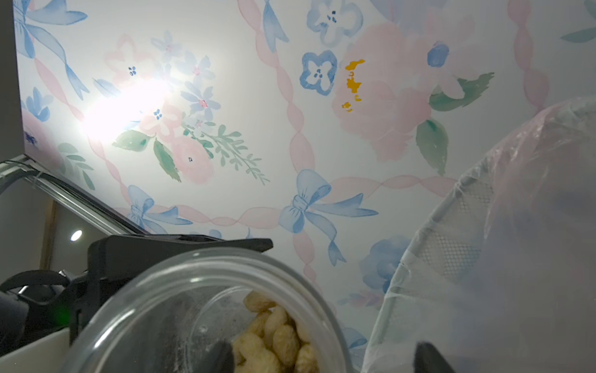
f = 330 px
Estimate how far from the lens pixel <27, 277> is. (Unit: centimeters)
Depth: 26.2 centimeters.
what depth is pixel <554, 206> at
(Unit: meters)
Estimated at 0.224 meters.
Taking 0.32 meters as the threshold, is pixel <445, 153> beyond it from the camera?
Yes.
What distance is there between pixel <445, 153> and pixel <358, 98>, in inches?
Close to 6.1 inches.
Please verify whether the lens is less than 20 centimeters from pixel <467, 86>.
No.
